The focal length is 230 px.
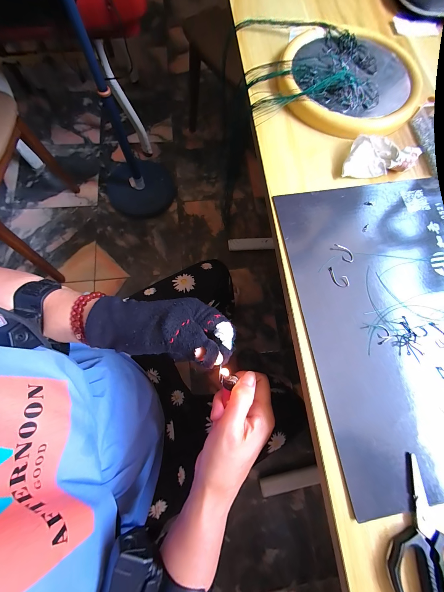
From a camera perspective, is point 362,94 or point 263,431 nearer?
point 263,431

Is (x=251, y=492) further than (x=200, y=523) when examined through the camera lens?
Yes

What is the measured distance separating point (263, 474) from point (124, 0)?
1.548 metres

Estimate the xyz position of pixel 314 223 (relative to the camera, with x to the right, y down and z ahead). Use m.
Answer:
(0.101, -0.079, 0.251)

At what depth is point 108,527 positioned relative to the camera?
0.222 metres

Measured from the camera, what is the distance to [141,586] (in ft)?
0.643

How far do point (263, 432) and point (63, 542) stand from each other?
178 mm

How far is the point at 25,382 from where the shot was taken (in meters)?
0.207

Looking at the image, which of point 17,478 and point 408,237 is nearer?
point 17,478

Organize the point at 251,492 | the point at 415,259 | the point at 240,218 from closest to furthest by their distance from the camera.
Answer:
the point at 415,259
the point at 251,492
the point at 240,218

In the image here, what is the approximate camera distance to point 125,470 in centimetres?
31.1

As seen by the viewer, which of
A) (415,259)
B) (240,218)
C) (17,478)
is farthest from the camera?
(240,218)

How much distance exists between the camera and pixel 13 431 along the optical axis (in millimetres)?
191

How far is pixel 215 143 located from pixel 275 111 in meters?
1.191

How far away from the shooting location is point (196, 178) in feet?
4.102

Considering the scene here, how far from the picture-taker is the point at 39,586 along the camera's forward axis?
16.2 centimetres

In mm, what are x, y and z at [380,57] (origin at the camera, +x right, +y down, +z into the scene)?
(210, -317, 305)

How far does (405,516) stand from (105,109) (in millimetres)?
1773

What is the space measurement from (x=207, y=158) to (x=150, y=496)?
1.409 meters

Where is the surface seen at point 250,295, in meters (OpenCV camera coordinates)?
(0.137, -0.005, 1.105)

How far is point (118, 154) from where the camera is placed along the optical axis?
1.256m

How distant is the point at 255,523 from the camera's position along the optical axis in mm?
857

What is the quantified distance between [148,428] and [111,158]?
1384 mm
